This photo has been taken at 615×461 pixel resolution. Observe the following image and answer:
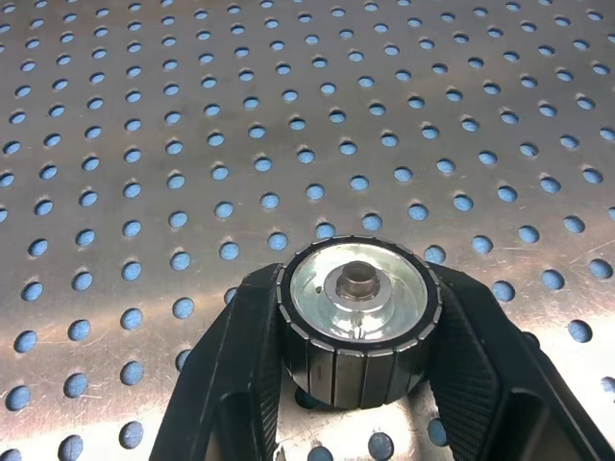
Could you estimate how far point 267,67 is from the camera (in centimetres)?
17.7

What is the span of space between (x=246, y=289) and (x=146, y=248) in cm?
6.8

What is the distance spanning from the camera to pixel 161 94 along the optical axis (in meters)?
0.172

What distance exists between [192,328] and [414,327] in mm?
71

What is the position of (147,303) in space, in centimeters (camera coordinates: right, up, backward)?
(-4.9, -2.4, -12.2)

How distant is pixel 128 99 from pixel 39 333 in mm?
107

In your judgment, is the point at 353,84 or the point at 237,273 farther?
the point at 353,84

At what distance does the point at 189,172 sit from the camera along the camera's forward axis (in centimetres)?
14.9

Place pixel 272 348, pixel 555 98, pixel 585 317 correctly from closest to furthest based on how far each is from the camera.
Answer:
pixel 272 348
pixel 585 317
pixel 555 98

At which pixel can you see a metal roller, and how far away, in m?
(357,323), 0.076 m

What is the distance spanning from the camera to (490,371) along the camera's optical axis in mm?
61

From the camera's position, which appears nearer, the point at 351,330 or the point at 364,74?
the point at 351,330

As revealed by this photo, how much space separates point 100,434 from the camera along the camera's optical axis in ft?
0.339

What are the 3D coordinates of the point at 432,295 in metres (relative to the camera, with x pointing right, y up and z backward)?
(0.027, -0.014, -0.078)

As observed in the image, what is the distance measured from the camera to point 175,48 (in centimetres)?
18.8

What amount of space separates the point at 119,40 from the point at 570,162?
0.214m

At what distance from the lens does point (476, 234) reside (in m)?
0.130

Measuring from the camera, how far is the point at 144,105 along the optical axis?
169 millimetres
